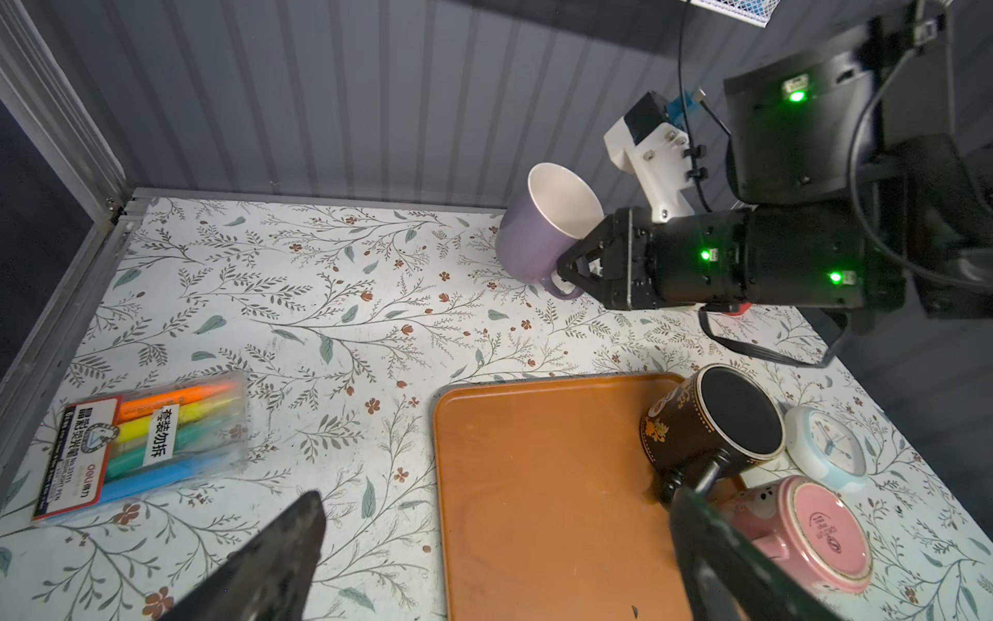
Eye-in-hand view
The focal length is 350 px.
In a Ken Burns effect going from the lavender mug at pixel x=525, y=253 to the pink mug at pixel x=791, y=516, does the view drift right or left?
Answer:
right
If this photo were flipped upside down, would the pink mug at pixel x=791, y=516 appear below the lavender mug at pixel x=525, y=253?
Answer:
no
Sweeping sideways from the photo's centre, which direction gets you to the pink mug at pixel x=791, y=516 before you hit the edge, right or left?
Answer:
right
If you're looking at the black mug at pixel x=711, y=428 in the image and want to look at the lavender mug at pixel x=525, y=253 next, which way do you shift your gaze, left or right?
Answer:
left
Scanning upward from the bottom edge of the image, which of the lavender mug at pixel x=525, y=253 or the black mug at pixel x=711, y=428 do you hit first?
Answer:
the black mug
